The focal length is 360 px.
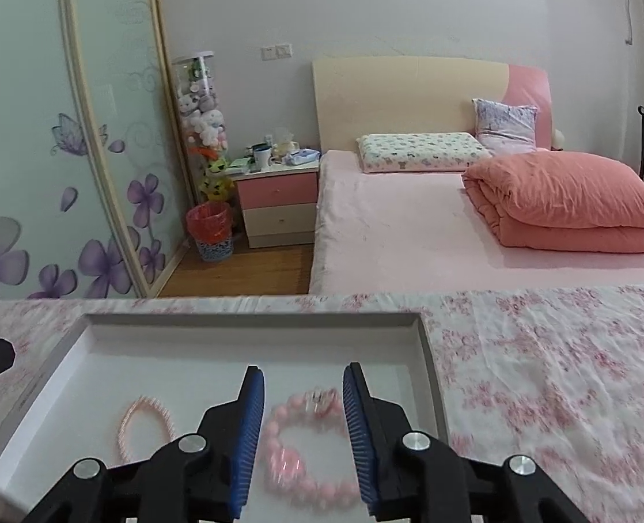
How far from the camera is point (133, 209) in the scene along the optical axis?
1.557 meters

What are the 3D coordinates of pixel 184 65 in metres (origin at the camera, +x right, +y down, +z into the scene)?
(-0.779, -1.157, 1.731)

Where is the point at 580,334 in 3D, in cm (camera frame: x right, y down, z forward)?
(24.7, 6.4, 26.8)

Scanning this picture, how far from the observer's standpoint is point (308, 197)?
6.192 feet

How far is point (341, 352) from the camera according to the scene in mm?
279

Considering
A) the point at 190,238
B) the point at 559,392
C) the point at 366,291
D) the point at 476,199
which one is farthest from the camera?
the point at 190,238

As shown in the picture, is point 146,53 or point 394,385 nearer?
point 394,385

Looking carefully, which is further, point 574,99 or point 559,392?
point 574,99

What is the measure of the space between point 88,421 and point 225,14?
2.212 m

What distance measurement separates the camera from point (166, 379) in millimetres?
269

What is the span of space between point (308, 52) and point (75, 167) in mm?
1399

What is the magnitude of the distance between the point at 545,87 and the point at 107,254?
2.604 metres

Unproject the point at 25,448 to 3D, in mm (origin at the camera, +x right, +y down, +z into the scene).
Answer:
(-250, 154, 189)

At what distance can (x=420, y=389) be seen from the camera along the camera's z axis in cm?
23.6

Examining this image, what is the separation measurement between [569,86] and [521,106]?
520 millimetres

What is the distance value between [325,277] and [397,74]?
145.9cm

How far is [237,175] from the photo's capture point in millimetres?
1872

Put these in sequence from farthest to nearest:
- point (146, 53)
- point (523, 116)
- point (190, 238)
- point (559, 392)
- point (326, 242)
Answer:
1. point (190, 238)
2. point (523, 116)
3. point (146, 53)
4. point (326, 242)
5. point (559, 392)

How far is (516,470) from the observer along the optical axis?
6.1cm

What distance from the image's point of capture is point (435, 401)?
0.205 meters

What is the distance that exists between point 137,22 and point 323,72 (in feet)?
3.667

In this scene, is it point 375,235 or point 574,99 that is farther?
point 574,99

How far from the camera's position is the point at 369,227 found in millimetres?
1180
